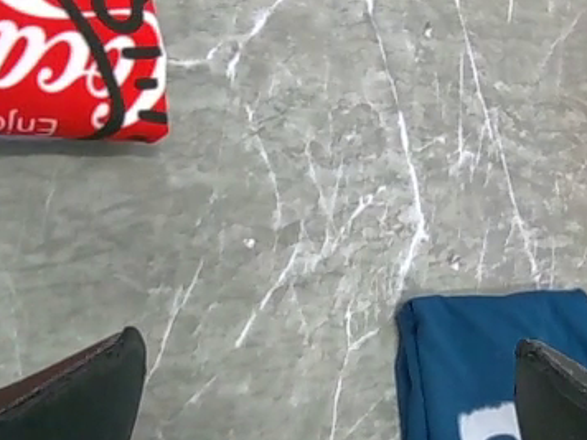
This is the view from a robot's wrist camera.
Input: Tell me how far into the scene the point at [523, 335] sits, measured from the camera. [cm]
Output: ~48.7 centimetres.
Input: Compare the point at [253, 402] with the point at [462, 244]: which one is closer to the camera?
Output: The point at [253, 402].
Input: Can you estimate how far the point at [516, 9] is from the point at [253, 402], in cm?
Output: ~44.7 centimetres.
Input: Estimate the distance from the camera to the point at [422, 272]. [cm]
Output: ~48.5 centimetres.
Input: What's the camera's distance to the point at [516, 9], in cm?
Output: ~61.1 centimetres.
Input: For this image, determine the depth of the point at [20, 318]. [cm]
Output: ~34.7 centimetres.
